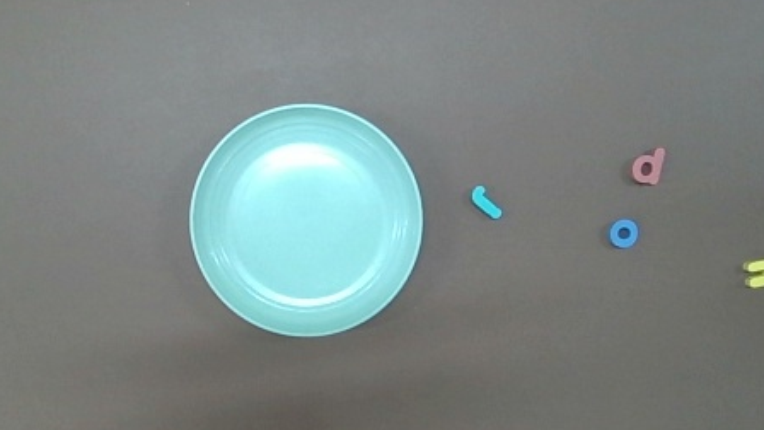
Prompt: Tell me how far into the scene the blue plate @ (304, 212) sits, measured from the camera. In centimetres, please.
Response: Its depth is about 58.1 cm.

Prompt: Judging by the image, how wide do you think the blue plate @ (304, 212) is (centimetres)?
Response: Just about 19.6 cm.

